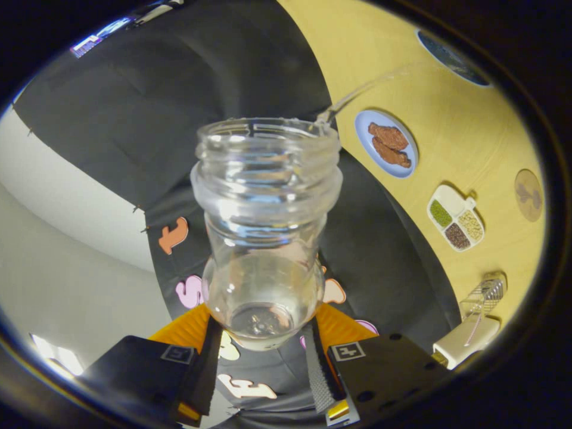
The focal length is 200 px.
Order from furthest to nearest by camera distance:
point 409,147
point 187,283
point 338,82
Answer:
point 187,283
point 338,82
point 409,147

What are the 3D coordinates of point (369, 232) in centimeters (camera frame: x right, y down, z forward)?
(30.4, 7.0, 66.6)

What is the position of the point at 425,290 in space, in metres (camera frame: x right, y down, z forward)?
(0.525, 0.306, 0.527)

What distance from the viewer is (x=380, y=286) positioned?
596 mm

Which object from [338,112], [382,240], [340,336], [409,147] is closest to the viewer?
[340,336]

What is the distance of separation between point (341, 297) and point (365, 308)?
4.30 inches

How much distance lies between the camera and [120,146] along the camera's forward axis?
0.68 m

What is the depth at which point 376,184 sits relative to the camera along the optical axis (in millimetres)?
701

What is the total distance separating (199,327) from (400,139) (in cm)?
47.7

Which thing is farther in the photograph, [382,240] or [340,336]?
[382,240]

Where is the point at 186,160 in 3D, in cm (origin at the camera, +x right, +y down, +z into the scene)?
(-53.8, -34.9, 94.2)

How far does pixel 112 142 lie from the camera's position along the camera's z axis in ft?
2.06

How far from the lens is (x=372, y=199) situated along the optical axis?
693mm

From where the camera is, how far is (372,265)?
63.0 cm

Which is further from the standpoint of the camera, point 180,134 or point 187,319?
point 180,134

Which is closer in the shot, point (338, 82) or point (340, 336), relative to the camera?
point (340, 336)

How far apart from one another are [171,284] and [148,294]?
5.431ft

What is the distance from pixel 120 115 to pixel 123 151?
0.824 feet

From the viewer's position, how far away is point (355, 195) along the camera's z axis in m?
0.72

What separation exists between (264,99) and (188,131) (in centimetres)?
40.2

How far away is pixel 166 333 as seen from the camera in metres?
0.07

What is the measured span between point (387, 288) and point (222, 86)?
112.6cm

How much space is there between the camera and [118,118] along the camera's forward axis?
1.752 ft
